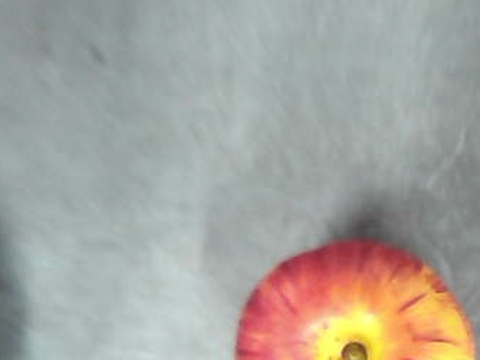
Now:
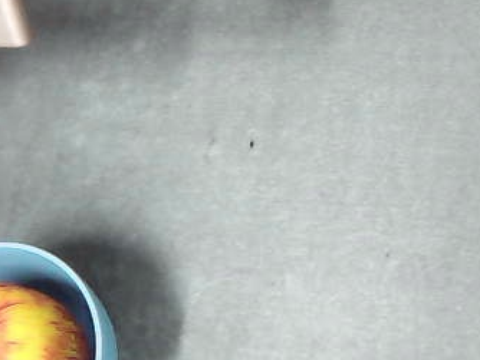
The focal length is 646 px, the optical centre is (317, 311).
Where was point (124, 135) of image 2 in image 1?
out of view
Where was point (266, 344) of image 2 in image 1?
[132, 345]
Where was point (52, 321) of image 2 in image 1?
out of view
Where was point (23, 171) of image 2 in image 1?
out of view
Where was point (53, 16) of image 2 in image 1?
out of view
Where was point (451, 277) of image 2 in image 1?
hidden
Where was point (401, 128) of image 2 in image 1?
[301, 31]
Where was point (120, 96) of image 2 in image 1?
out of view
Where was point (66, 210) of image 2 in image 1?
out of view
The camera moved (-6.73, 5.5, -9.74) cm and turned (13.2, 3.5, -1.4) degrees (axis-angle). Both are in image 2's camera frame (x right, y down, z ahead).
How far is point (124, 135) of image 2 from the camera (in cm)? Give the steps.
Match in image 1: out of view, so can't triangulate
Depth by eye ≈ 39.5 cm
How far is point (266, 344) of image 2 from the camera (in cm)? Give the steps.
Match in image 1: (132, 345)
Lens distortion: small
Corrected for the turn = (132, 345) rotated by (-13.2, -3.5, 1.4) degrees = (77, 496)
Parallax in x = 77 - 266 = -189 px
Pixels from centre = 77 - 317 = -240 px
Depth = (focal length · move right - pixels from centre · move ahead) / parallax = (646 · (-6.73) - (-240) · (-9.74)) / (-189) = (-4347.58 - 2337.6) / (-189) = -6685.18 / (-189) = 35.4 cm
